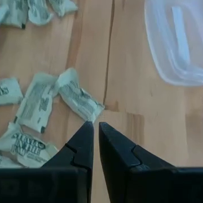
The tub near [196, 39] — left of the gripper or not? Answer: no
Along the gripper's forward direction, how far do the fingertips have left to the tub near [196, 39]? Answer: approximately 5.4 inches
